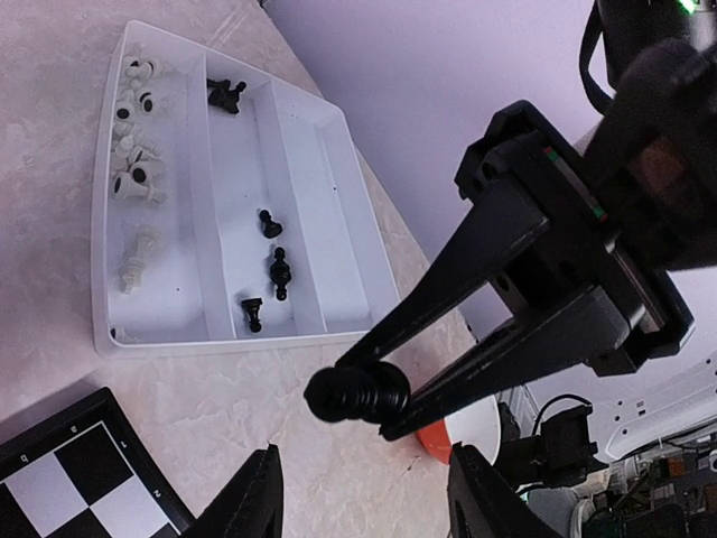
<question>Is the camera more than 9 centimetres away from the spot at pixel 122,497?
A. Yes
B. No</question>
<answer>A. Yes</answer>
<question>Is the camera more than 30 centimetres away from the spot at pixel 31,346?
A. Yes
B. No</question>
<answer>B. No</answer>
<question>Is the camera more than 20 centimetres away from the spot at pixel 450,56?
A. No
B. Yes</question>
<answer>B. Yes</answer>
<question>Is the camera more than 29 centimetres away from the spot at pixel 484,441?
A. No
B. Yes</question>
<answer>B. Yes</answer>
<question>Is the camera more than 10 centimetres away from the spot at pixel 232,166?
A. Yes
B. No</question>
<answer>A. Yes</answer>
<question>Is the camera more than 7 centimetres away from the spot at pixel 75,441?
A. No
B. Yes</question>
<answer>B. Yes</answer>
